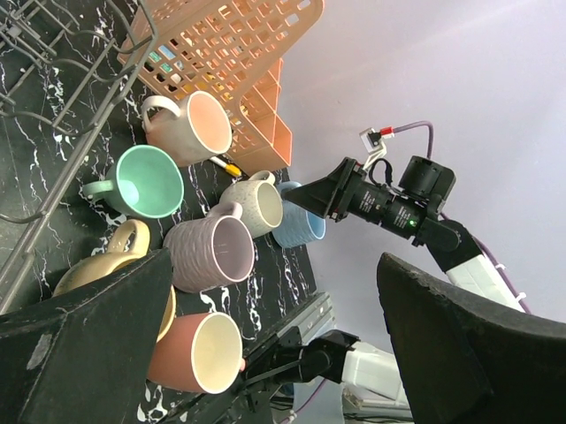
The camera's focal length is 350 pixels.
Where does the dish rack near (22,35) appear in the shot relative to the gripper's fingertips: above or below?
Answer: In the shot, the dish rack near (22,35) is above the gripper's fingertips.
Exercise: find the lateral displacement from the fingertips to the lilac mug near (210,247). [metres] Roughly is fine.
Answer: That's 0.08 m left.
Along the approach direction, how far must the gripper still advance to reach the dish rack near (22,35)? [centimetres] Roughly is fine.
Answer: Around 29 cm to go.
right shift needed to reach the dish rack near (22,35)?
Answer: No
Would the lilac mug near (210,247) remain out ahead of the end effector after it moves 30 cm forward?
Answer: No
